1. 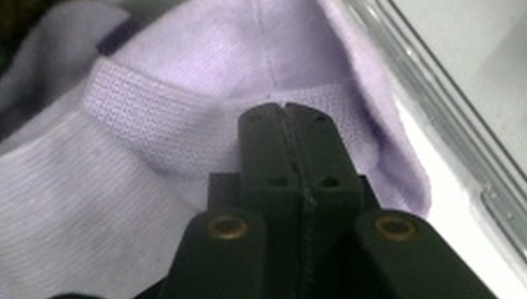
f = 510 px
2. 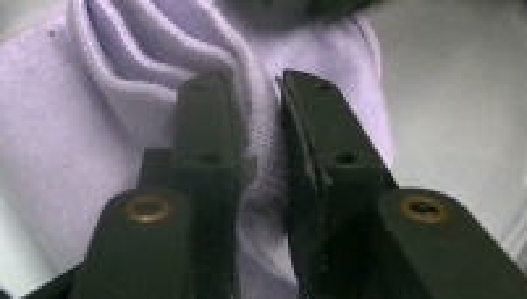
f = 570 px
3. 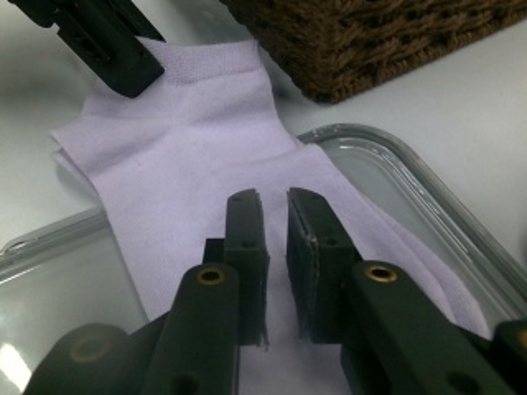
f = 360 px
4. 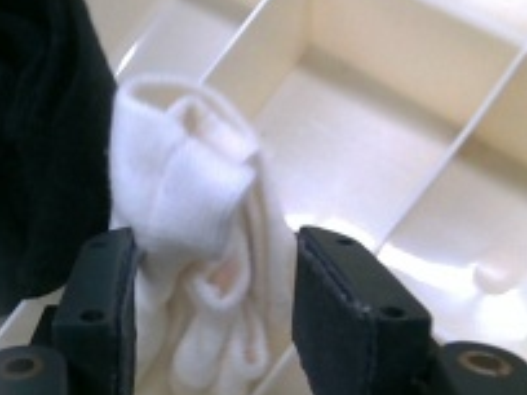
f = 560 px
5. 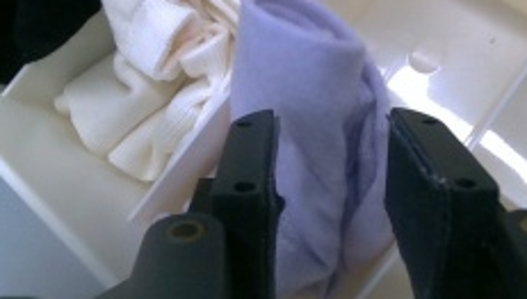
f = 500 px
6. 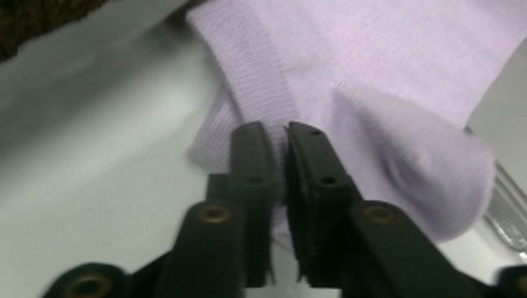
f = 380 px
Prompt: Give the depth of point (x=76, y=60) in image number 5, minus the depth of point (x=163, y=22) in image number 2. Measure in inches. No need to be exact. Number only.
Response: 2

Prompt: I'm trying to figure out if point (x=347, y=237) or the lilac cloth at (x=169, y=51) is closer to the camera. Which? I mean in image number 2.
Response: point (x=347, y=237)

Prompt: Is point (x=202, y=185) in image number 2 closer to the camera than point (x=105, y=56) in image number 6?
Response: Yes.

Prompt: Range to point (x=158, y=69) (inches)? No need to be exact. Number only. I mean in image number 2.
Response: 4

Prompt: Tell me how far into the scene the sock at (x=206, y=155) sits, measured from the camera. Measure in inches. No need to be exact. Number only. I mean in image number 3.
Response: 5

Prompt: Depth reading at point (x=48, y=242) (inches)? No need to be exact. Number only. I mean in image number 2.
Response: 4

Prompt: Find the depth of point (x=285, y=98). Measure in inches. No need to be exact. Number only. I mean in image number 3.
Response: 7

